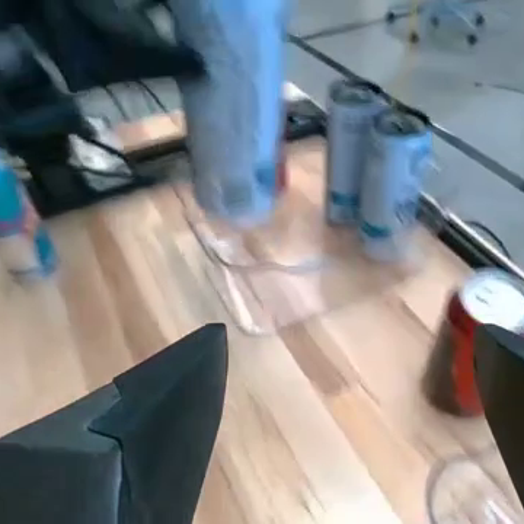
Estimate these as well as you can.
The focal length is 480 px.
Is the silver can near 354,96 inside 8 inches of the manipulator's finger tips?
No.
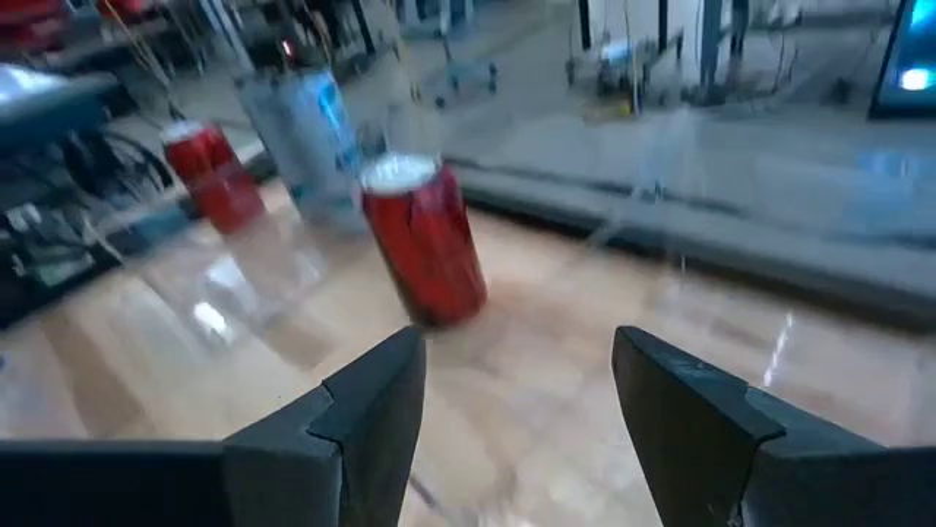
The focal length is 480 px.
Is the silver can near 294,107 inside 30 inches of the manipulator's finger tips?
Yes.
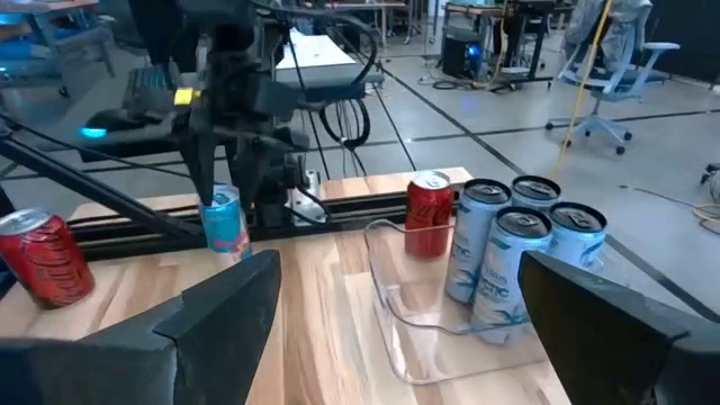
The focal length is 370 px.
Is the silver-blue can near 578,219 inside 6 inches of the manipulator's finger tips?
No.
